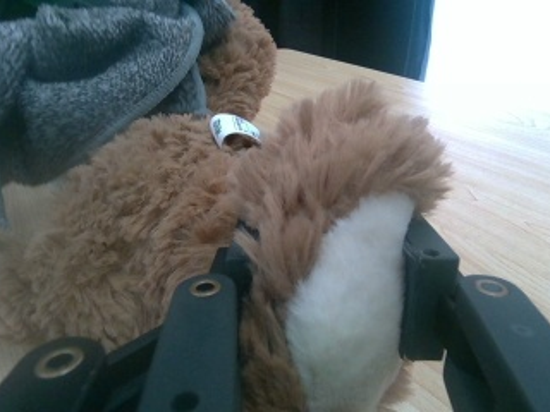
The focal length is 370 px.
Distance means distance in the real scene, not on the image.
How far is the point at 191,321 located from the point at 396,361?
4.5 centimetres

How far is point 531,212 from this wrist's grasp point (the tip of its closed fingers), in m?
0.237

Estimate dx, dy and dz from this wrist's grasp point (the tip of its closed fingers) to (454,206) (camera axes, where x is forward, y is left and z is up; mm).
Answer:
(168, -123, 6)

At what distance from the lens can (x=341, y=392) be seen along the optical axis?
77 mm

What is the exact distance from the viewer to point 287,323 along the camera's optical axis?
0.078 meters

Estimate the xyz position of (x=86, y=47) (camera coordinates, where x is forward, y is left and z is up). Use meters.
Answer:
(0.174, 0.086, 0.073)

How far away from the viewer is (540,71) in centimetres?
141.5

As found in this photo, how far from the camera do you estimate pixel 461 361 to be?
2.67 inches

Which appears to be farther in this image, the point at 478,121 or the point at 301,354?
the point at 478,121

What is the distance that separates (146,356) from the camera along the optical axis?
0.217ft

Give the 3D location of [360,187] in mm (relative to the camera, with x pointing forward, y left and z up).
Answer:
(84, -19, 4)

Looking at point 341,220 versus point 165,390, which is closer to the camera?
point 165,390

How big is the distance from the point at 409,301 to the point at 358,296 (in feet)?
0.035

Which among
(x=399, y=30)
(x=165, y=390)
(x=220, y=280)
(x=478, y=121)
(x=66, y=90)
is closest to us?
(x=165, y=390)

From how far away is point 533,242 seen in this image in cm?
24.3

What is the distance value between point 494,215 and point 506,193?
0.036m

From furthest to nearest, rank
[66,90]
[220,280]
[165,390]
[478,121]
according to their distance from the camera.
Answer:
[478,121]
[66,90]
[220,280]
[165,390]

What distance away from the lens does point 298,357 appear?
0.250 ft

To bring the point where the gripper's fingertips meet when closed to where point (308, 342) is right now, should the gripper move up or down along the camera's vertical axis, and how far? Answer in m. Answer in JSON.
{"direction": "down", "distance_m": 0.022}

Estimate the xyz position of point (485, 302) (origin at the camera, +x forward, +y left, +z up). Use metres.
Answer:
(0.064, -0.037, -0.017)

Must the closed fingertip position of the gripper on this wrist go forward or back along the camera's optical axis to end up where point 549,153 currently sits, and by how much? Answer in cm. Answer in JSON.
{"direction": "forward", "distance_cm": 22.5}

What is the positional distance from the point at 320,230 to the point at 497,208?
0.824ft

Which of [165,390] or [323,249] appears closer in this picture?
[165,390]

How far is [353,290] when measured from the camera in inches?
3.07

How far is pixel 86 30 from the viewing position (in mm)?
174

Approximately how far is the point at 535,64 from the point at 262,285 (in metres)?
1.783

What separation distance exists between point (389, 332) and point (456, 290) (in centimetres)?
1.6
